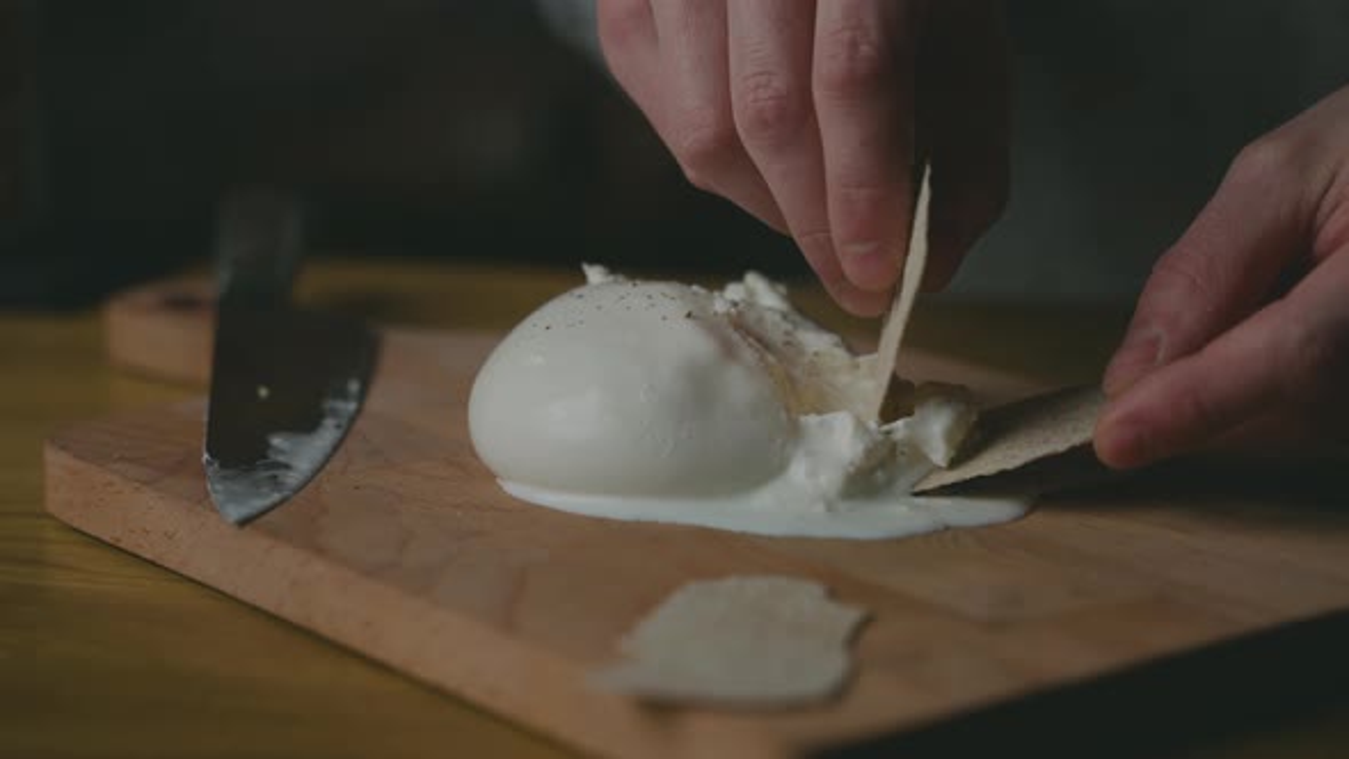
Measured along its longest side, the white burrata cheese @ (707, 419) is about 5.1in.
The physical length of the thin cracker @ (737, 645) comes to roughly 2.1in.
Measured point to point, the cheese knife @ (275, 364) and the white burrata cheese @ (707, 419) are 6.2in apart.
